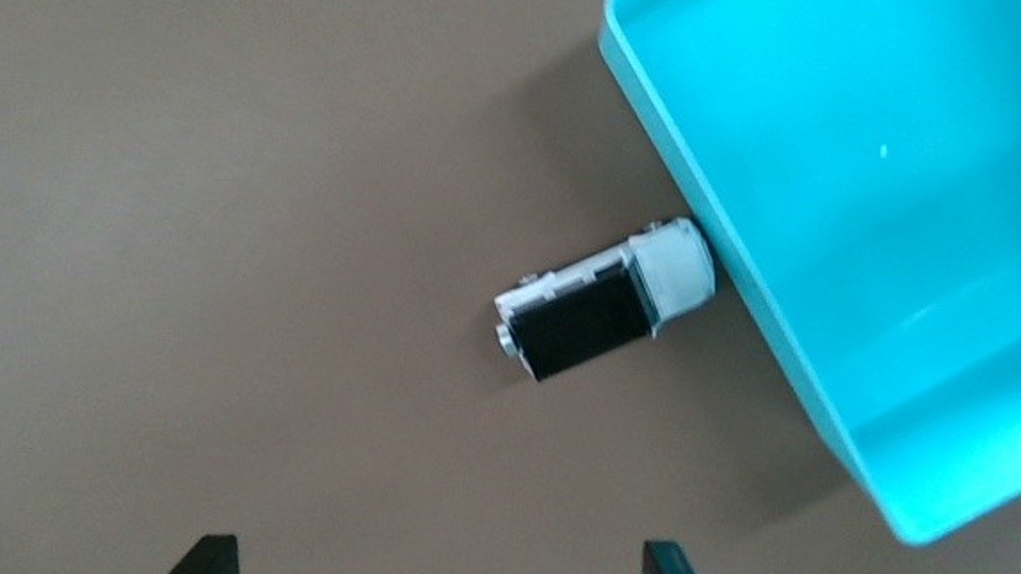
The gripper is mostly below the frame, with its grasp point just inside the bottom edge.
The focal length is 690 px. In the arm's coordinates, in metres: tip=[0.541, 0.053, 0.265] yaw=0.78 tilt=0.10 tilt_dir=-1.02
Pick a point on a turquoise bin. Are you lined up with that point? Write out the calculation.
Turquoise bin: at (833, 55)
Going straight down, the gripper lands at: (479, 306)
Gap right in the picture ≈ 0.205 m
Gap up in the picture ≈ 0.146 m
Picture right, in the arm's axes = (cos(yaw), sin(yaw)) = (cos(0.78), sin(0.78)) = (0.711, 0.703)
Picture up, in the arm's axes = (-sin(yaw), cos(yaw)) = (-0.703, 0.711)
Move = gap right · picture right + gap up · picture up = 0.205 · (0.711, 0.703) + 0.146 · (-0.703, 0.711) = (0.043, 0.248) m
Target = tip + move = (0.541, 0.053) + (0.043, 0.248) = (0.584, 0.301) m
Length of the move = √(0.043² + 0.248²) = 0.252 m
Lined up (within 0.02 m)? 0.252 ≥ 0.02, so no
